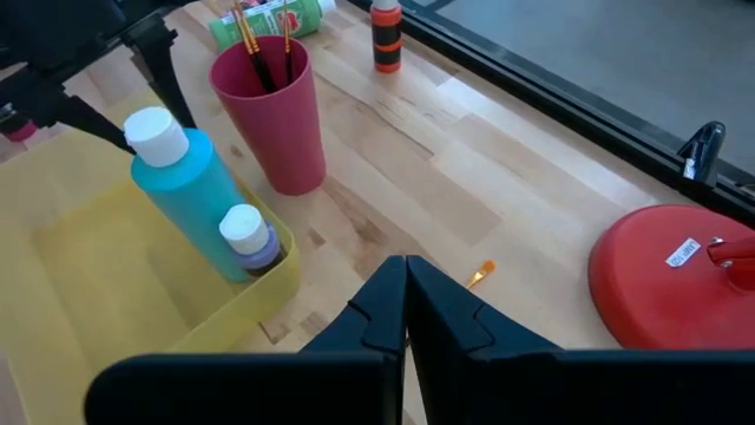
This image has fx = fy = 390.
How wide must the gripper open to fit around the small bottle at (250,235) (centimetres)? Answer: 2.8cm
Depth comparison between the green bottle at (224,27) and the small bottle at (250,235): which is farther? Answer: the green bottle
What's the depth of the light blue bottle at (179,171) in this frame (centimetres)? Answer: 21.8cm
